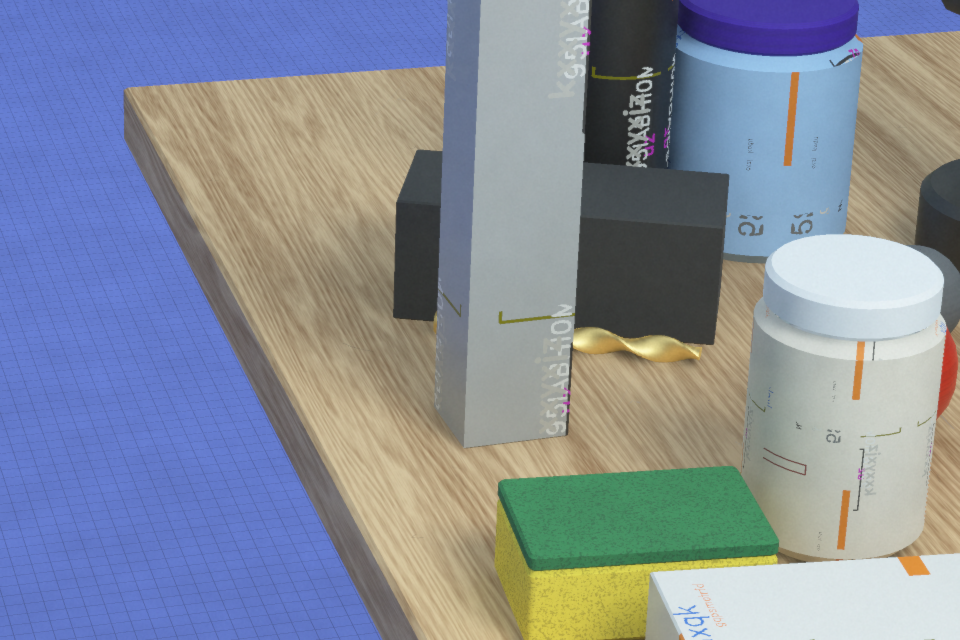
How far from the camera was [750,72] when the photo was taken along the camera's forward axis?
1.230 metres

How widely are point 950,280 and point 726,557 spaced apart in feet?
0.825

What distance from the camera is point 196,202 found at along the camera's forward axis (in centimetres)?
131.2

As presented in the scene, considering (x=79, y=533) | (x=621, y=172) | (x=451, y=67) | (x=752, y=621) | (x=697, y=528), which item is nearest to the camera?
(x=752, y=621)

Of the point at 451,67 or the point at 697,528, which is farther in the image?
the point at 451,67

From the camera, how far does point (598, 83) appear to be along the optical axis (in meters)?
1.227

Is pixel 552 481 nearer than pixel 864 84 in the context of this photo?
Yes

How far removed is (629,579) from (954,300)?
0.888 ft

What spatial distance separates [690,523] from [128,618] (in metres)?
1.391

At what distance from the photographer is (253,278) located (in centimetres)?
123.8

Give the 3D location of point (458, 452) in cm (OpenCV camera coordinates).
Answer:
(-0.8, 5.0, 109.9)

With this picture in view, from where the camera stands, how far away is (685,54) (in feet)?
4.092

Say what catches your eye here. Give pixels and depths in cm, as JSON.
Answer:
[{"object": "sponge", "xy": [614, 543], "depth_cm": 96.7}]

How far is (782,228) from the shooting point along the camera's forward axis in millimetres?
1260

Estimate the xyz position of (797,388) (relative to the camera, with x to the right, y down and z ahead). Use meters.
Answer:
(0.109, 0.024, 1.002)

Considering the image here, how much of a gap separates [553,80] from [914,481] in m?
0.192

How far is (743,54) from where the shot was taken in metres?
1.233

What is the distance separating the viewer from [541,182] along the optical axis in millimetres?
1065
